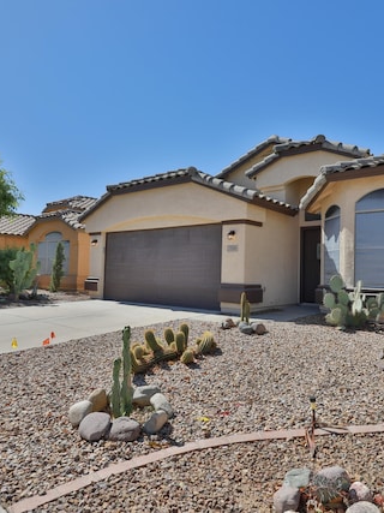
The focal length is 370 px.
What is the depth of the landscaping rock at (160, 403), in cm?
398.2
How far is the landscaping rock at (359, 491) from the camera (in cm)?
251.4
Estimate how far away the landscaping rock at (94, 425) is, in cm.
347.5
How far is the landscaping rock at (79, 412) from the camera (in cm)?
373.6
